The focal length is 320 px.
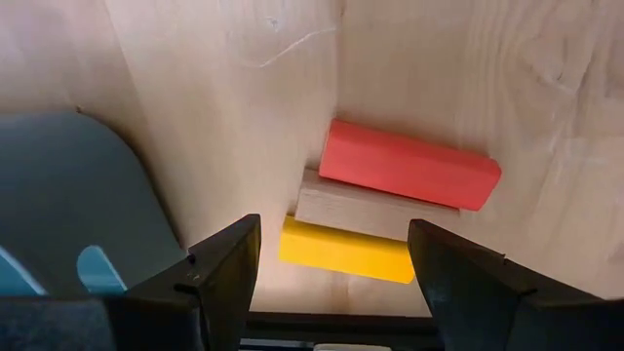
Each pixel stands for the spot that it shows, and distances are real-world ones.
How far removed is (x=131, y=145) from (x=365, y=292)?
16.2 cm

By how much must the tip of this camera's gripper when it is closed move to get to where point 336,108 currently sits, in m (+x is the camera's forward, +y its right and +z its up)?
(0.032, 0.000, 0.050)

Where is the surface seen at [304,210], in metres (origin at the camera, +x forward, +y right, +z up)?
(0.156, -0.005, -0.015)

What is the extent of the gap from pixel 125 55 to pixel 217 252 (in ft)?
0.367

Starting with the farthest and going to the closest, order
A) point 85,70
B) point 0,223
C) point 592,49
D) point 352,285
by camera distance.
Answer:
point 352,285 → point 85,70 → point 592,49 → point 0,223

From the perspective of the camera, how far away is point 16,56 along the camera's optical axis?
14.2cm

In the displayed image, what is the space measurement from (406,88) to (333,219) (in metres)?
0.070

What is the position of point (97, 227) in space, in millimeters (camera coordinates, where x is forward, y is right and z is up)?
(120, -83, -19)

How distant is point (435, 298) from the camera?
0.293 ft

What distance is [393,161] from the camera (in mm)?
137

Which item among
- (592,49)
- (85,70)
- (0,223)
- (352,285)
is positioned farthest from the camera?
(352,285)

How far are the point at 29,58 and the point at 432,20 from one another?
0.176 metres

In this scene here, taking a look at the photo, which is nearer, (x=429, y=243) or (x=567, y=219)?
(x=429, y=243)

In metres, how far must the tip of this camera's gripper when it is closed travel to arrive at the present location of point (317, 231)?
0.057

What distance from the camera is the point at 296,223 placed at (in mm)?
166

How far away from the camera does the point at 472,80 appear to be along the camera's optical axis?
0.130 m

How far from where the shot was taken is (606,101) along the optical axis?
0.129 meters

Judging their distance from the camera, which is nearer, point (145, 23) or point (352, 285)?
point (145, 23)

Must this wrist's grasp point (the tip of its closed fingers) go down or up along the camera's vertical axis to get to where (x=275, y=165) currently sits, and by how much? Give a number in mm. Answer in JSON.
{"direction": "up", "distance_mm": 26}

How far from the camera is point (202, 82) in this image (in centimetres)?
14.1

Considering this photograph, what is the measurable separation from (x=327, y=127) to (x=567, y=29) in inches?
3.92

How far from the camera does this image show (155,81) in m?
0.143

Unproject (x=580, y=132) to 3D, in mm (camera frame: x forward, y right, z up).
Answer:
(137, 117, 20)

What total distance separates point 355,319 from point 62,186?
0.591 feet

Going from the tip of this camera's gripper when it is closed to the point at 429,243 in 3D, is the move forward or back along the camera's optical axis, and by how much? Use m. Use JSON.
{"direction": "back", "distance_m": 0.018}

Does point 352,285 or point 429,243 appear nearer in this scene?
point 429,243

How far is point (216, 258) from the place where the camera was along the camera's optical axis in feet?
0.240
